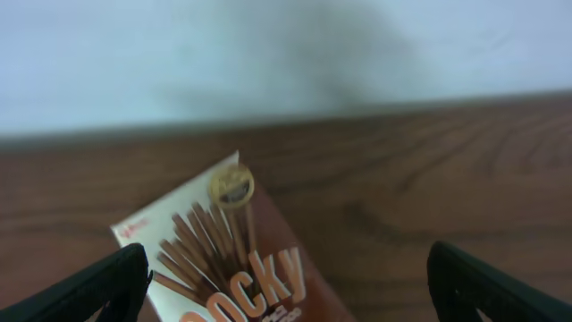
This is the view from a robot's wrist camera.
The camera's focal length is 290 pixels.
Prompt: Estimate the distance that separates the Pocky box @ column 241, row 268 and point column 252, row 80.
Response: approx. 118 millimeters

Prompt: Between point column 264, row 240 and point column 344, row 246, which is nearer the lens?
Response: point column 264, row 240

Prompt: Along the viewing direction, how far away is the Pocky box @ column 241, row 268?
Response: approx. 140 millimeters

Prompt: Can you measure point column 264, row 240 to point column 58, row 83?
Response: approx. 147 millimeters

